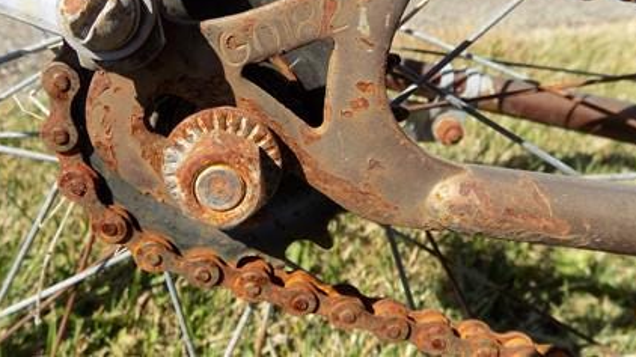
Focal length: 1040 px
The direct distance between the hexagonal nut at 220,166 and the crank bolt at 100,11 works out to 1.8 inches.
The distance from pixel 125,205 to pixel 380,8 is 3.4 inches.
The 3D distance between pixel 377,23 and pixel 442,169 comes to 1.6 inches.
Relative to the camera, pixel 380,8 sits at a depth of 9.2 inches.
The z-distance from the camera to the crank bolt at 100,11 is 8.7 inches.
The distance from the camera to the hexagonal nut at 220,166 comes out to 9.4 inches.
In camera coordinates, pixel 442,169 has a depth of 9.8 inches.
